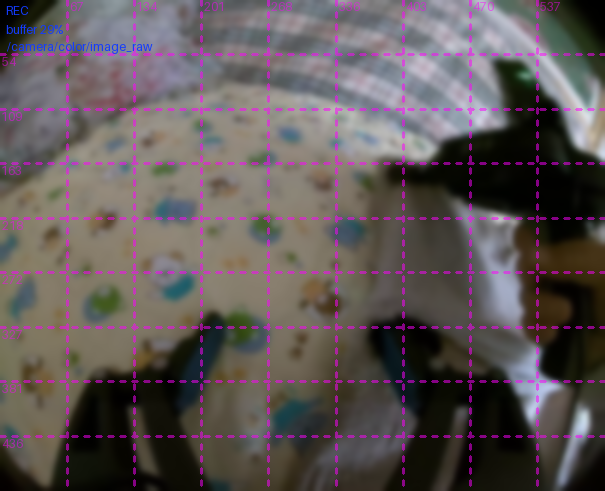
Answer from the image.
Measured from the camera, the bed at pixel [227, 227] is 15 cm away.
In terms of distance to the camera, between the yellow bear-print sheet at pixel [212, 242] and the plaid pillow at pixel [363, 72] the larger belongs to the plaid pillow.
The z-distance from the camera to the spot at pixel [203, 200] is 16 cm.
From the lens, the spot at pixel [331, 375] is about 11 cm away.
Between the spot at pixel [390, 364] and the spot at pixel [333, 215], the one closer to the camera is the spot at pixel [390, 364].
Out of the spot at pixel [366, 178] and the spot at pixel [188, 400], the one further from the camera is the spot at pixel [366, 178].
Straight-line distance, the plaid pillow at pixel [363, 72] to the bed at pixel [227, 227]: 34 cm.
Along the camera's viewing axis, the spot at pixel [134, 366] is 8 cm out.
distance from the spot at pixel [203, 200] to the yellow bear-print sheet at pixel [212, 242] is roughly 4 cm
